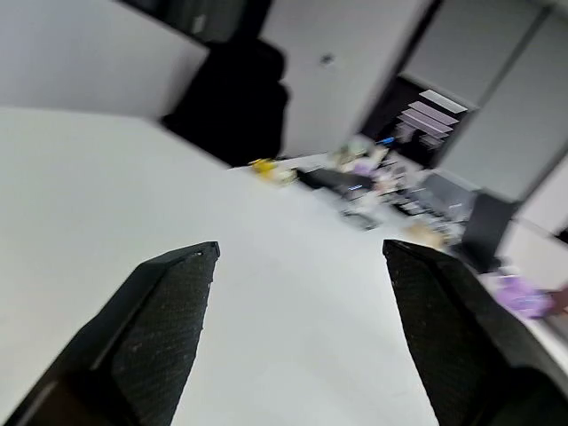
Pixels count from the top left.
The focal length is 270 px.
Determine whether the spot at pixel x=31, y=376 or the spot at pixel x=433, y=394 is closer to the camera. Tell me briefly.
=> The spot at pixel x=433, y=394.
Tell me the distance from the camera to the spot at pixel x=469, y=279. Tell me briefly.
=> Close to 0.064 metres.
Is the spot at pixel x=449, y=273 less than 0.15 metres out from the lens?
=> yes
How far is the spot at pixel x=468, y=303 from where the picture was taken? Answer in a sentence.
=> It's 0.057 metres away.
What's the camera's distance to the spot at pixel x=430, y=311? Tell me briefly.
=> Approximately 0.069 metres.
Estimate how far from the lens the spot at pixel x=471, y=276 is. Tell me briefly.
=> 0.065 metres, roughly.
